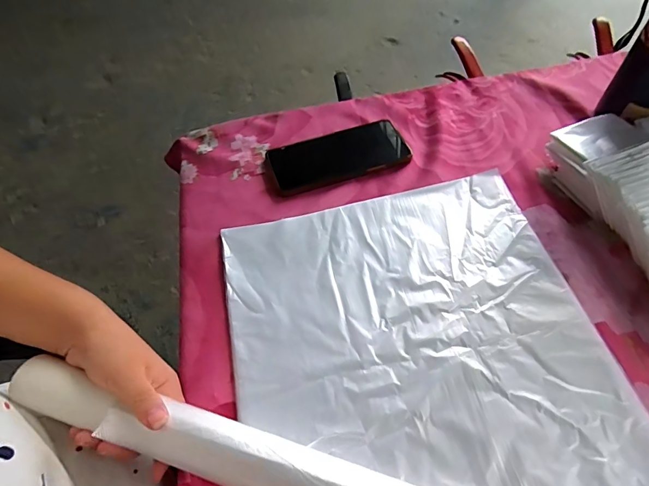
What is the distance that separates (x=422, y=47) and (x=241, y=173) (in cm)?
153.9

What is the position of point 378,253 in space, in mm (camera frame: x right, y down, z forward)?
(54, 10, 396)

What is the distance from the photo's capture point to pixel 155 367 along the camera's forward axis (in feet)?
1.03

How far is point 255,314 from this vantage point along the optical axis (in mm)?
370

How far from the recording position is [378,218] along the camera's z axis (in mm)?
417

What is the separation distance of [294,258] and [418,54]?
1630 millimetres

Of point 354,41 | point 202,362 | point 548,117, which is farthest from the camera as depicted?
point 354,41

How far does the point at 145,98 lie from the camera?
1.45 m

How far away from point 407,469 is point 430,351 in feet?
0.30

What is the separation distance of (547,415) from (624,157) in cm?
26.7

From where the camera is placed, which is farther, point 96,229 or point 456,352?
point 96,229

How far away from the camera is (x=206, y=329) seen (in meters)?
0.37

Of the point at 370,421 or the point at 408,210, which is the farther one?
the point at 408,210

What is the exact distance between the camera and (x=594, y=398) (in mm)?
305

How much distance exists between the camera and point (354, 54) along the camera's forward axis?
153.4cm

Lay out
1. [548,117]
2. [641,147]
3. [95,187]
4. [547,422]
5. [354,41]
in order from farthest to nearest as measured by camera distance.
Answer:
[354,41]
[95,187]
[548,117]
[641,147]
[547,422]

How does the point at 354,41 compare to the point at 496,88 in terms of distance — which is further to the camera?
the point at 354,41

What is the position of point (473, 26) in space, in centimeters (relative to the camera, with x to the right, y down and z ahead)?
(61.9, -90.0, 164.8)

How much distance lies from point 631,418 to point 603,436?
28 mm

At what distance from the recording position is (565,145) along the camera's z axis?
41.9 cm

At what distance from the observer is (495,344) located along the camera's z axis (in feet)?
1.10

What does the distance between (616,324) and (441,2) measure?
5.503 ft

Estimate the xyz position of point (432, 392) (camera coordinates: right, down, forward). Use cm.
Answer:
(8.7, 11.9, 31.8)
